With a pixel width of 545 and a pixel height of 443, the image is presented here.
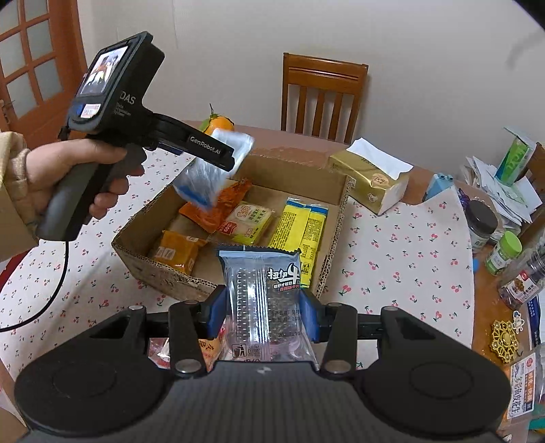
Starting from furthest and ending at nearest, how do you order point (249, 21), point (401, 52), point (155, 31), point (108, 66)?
point (155, 31), point (249, 21), point (401, 52), point (108, 66)

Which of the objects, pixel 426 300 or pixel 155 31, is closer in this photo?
pixel 426 300

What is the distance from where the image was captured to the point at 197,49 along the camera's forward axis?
1101 millimetres

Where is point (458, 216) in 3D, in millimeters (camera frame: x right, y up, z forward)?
(334, 29, 340)

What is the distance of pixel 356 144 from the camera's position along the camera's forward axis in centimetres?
47.2

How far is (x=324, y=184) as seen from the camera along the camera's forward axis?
405mm

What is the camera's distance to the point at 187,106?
4.596ft

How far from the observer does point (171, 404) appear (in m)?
0.042

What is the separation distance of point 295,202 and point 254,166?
9.6 centimetres

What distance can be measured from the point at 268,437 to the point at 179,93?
168.3cm

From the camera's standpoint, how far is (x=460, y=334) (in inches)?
10.30

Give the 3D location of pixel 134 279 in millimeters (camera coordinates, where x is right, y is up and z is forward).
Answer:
(-191, -68, 337)

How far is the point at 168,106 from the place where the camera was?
144.8 cm

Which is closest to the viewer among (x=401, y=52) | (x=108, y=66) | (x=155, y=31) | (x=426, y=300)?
(x=108, y=66)

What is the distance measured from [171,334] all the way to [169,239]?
0.903 feet

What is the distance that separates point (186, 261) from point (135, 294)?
0.098 meters

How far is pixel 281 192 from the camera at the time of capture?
0.447 metres

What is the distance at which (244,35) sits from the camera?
976mm

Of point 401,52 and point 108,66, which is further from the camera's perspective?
point 401,52

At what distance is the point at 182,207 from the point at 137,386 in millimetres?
372

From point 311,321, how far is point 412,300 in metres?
0.284

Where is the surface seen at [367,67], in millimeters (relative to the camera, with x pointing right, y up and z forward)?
(455, 727, 872)

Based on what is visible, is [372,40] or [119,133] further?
[372,40]
